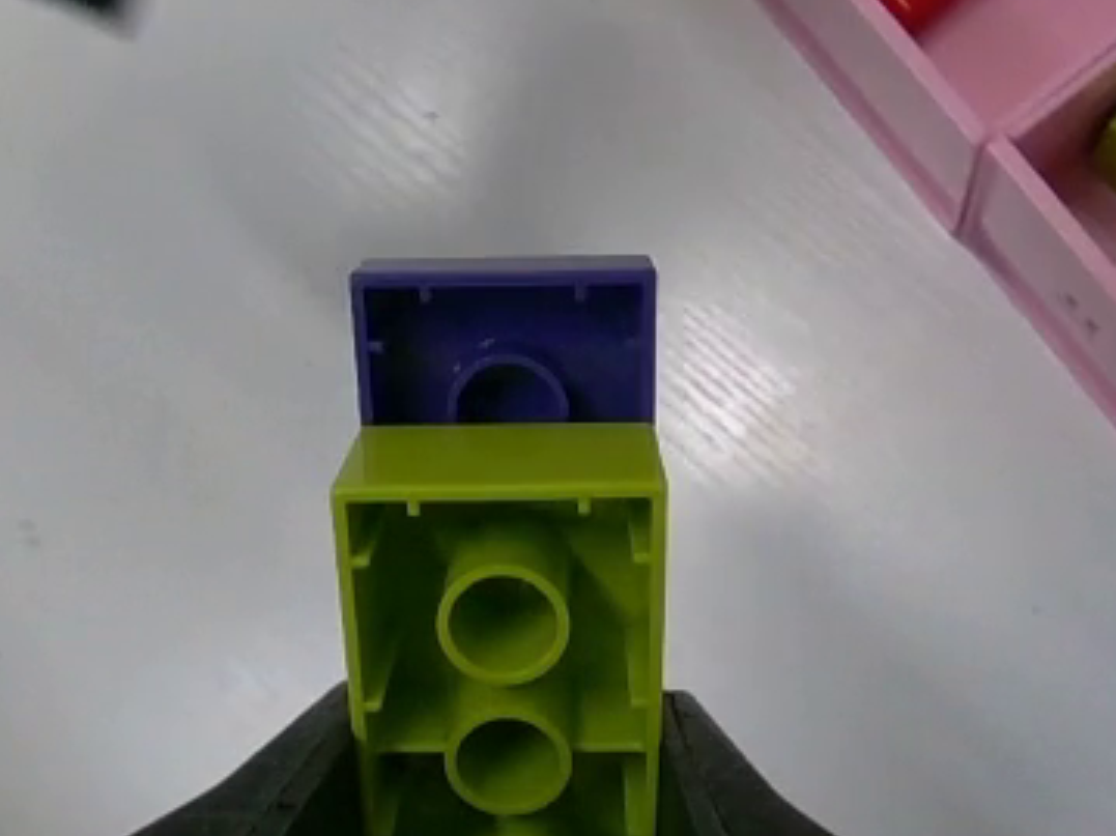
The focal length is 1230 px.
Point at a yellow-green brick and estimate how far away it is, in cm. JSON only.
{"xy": [495, 548], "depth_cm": 11.8}
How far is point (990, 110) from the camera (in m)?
0.310
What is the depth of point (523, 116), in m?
0.342
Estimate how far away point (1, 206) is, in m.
0.383
